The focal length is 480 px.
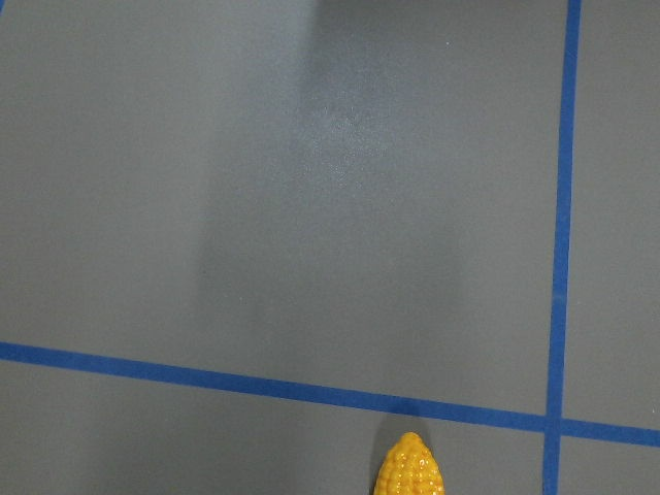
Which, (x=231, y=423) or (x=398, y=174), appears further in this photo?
(x=398, y=174)

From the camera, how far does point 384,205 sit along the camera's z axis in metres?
0.303

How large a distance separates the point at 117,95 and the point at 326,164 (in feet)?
0.463

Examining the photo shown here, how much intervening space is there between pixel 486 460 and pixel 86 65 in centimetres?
35.0

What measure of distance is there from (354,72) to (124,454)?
0.895 feet

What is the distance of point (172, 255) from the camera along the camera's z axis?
0.289 metres

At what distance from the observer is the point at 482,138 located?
1.033ft

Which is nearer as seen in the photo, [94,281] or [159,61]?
[94,281]

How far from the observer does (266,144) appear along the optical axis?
30.5cm

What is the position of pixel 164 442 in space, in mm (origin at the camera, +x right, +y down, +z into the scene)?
(-95, 113, 271)

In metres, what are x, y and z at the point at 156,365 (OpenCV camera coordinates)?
(-0.102, 0.070, 0.278)

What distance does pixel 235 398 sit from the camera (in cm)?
27.8

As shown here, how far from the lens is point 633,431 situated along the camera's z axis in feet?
0.951

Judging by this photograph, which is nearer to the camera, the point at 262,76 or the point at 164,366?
the point at 164,366

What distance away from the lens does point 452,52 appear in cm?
32.4

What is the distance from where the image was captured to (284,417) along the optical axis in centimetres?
27.8

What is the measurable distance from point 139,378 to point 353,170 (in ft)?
0.591

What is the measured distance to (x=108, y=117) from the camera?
0.988 feet

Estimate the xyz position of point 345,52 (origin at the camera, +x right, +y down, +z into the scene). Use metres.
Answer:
(0.011, -0.130, 0.319)

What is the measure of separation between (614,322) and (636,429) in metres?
0.066

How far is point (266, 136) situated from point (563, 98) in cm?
20.3
